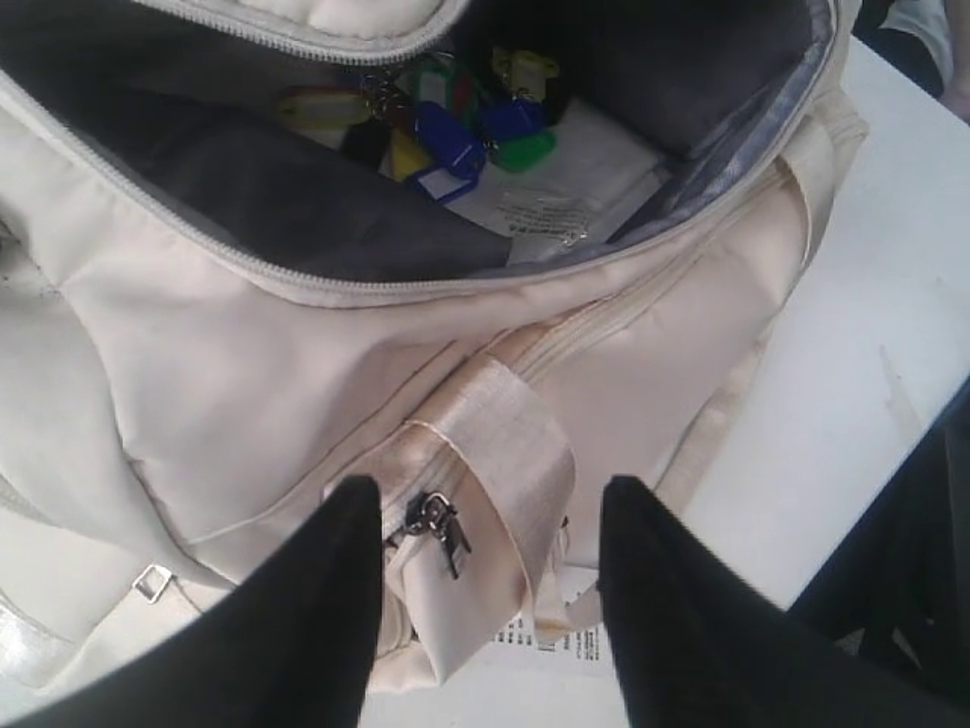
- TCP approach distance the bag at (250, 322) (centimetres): 6.4
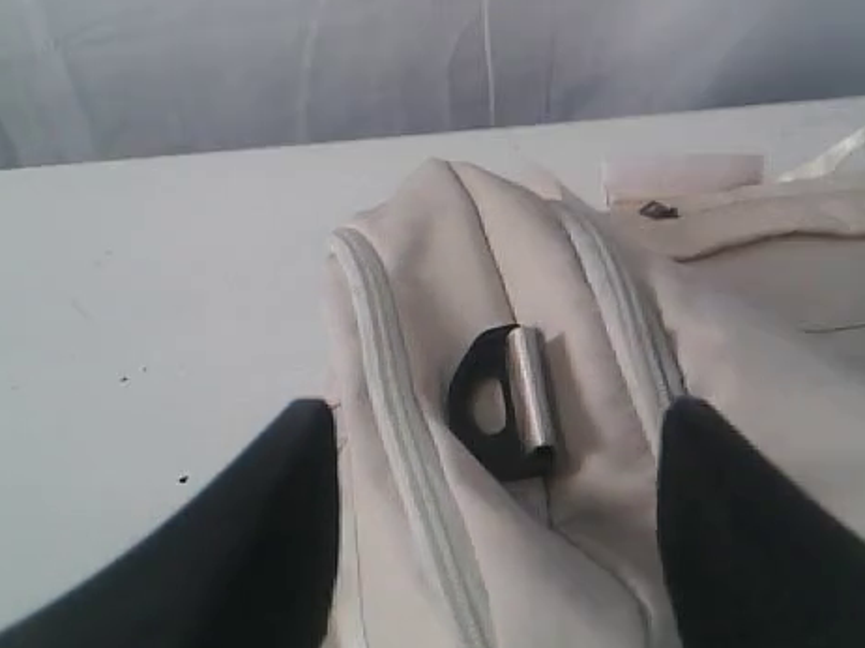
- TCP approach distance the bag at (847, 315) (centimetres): 29.2
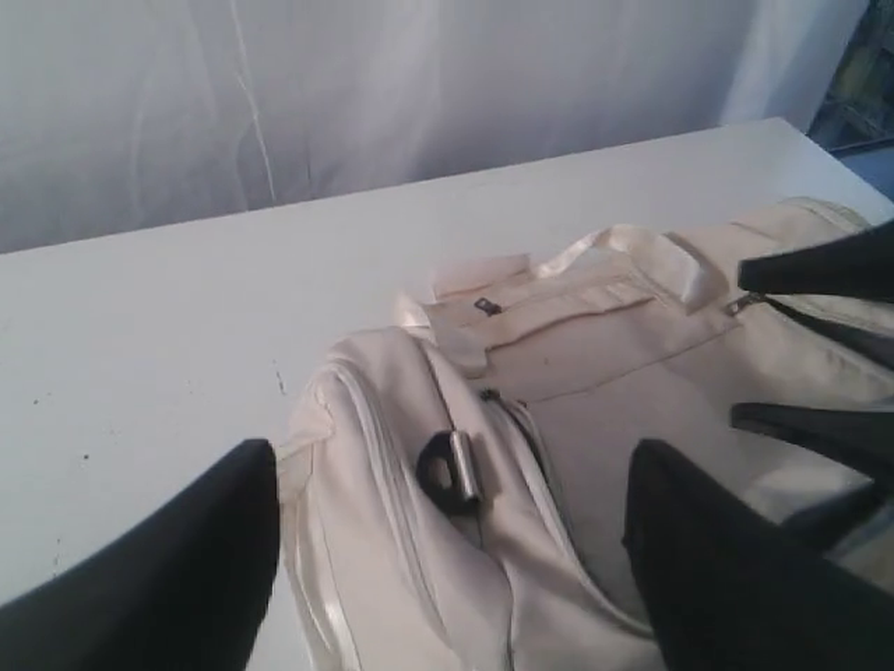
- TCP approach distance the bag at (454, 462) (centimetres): 20.2
